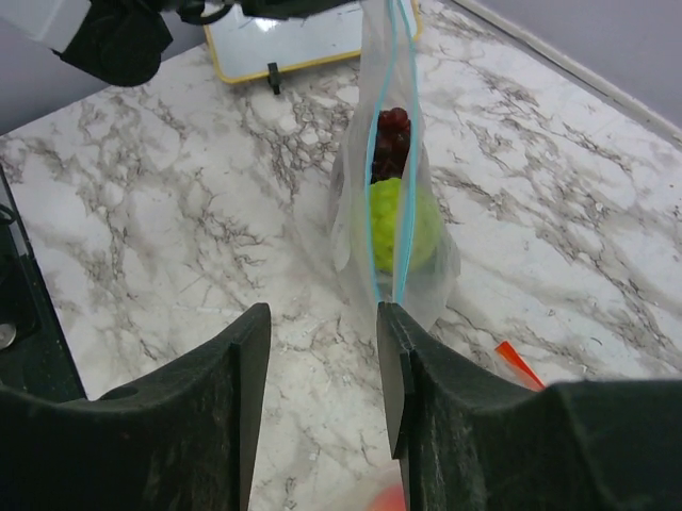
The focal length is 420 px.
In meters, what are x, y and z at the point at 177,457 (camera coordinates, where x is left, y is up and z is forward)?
(0.024, -0.029, 0.061)

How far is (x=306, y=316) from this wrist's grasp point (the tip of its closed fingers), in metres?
0.285

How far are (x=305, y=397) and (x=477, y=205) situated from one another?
28.4 cm

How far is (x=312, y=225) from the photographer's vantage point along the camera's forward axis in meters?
0.485

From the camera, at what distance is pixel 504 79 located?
0.587 meters

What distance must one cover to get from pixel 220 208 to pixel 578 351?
41.5 centimetres

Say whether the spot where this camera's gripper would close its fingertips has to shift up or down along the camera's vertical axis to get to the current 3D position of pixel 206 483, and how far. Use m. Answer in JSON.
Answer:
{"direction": "down", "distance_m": 0.022}

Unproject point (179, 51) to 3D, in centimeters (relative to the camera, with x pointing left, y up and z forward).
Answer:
(26.7, 33.6, 67.9)

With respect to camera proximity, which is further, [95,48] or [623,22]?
[623,22]

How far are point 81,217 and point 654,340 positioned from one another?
25.32 inches

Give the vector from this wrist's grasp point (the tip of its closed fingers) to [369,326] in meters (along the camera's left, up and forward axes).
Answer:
(-0.033, -0.050, 0.270)

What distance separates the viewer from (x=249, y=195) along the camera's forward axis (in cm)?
51.3

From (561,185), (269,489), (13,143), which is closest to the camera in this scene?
(269,489)

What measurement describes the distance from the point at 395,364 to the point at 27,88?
752mm

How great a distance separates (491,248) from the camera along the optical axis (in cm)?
45.4

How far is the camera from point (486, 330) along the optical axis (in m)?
0.408

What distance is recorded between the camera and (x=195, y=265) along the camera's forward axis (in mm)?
468

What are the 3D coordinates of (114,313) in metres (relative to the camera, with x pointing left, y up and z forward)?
(0.244, -0.060, 0.445)

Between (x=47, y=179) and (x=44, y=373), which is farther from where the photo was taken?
(x=47, y=179)

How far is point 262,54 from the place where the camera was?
0.581 metres

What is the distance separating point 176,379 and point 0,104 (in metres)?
0.750

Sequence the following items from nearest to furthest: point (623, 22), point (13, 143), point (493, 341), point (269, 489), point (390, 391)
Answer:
point (390, 391) < point (269, 489) < point (493, 341) < point (623, 22) < point (13, 143)

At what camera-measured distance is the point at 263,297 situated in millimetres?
443

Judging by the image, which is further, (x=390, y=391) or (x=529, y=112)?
(x=529, y=112)

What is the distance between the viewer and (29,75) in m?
0.600

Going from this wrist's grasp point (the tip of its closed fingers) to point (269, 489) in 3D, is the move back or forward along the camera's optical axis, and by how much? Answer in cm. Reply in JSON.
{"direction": "forward", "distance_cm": 20.4}

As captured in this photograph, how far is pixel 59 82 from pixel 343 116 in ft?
1.442
